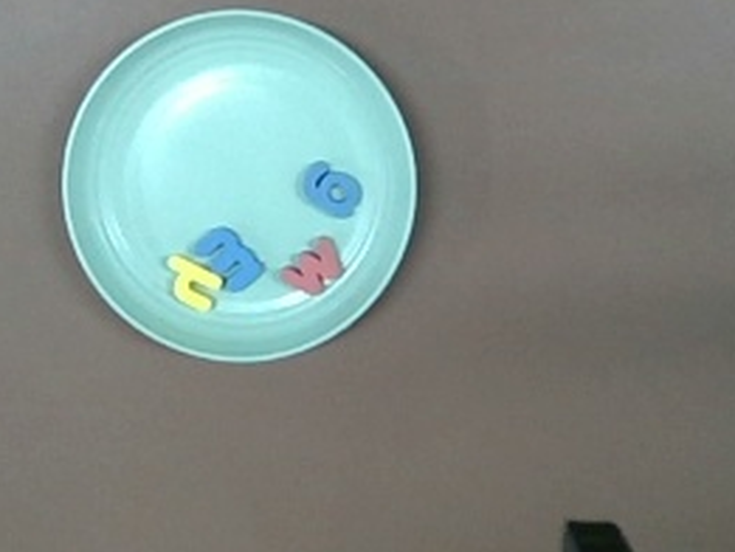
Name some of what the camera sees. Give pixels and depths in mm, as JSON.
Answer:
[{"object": "green plate", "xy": [159, 153], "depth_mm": 625}, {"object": "lowercase", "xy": [316, 268], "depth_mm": 635}]

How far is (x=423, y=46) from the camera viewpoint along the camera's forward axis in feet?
2.041

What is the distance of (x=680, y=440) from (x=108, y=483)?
13.58 inches

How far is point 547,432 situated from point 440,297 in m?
0.105

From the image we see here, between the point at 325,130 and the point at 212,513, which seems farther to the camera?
the point at 212,513

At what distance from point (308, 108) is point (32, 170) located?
16.6 cm

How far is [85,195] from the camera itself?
0.615m

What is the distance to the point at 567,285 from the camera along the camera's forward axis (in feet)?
2.147

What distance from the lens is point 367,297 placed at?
0.623 metres

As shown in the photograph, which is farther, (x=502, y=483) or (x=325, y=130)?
(x=502, y=483)

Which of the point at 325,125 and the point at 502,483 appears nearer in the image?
the point at 325,125

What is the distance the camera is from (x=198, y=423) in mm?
663

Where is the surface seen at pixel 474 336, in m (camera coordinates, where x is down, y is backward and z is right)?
(0.034, -0.659, 0.062)

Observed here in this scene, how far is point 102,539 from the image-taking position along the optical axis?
675 millimetres

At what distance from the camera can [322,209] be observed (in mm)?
629

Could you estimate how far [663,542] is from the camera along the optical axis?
691 millimetres

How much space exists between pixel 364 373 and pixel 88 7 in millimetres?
269

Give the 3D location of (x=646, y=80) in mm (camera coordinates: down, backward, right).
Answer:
(-114, -632, 161)
